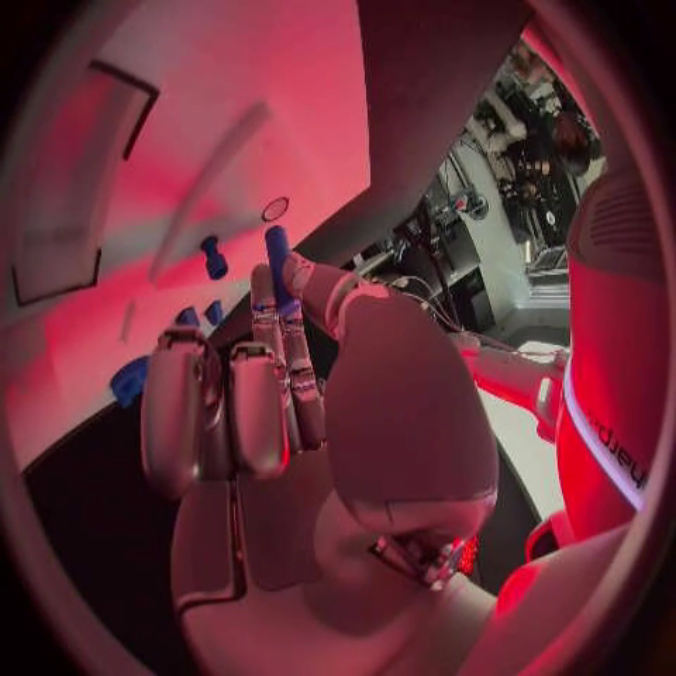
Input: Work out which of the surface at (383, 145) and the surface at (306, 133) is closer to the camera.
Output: The surface at (306, 133)
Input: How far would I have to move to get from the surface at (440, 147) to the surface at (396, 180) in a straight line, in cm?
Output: About 7.5 centimetres
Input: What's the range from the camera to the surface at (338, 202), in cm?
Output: About 18.6 centimetres
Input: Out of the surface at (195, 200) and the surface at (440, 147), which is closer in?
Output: The surface at (195, 200)
